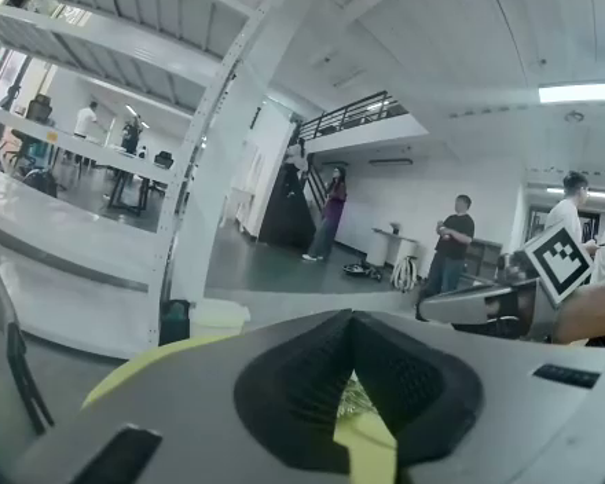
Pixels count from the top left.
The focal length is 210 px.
(1) Estimate how far from the lens the spot at (505, 267) is. Round it. Write numbers in words.
Solution: seventeen centimetres
(2) distance from camera to the spot at (337, 268)? Round it. Write numbers in words.
Solution: three hundred thirty-six centimetres
(3) Give me the range from the camera to the spot at (179, 239). Round it. Write numbers in words.
Solution: one hundred twenty-seven centimetres
(4) Is the spot at (403, 139) or the spot at (197, 237) the nearer one?
Solution: the spot at (197, 237)
(5) In this photo, does the spot at (415, 171) lie less than 300 centimetres from the point the shot was taken from? Answer yes or no.
Solution: no
(6) Camera-to-spot at (344, 76) range? Round it. Write numbers in words.
Solution: five hundred eighteen centimetres
(7) What distance is there between the spot at (403, 139) and the spot at (179, 239)? Round it. Write numbers in words.
Solution: three hundred sixty-one centimetres
